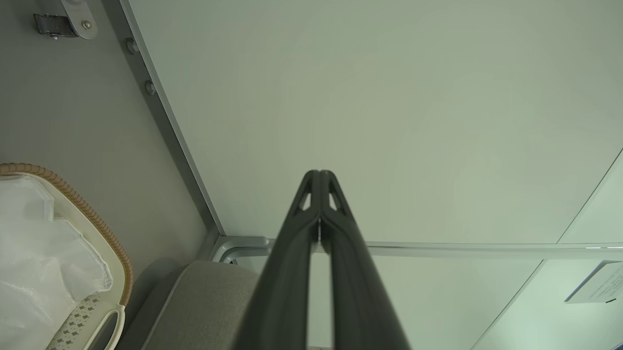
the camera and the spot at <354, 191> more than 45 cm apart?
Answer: Yes
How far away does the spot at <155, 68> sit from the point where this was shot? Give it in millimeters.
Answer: The spot at <155, 68> sits about 567 mm away.
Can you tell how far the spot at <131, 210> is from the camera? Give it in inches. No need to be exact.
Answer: Approximately 24 in.
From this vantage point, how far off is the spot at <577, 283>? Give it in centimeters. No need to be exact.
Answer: The depth is 90 cm.
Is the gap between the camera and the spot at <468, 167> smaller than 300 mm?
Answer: No
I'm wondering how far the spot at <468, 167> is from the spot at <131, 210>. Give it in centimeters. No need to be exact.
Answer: 85 cm or so.
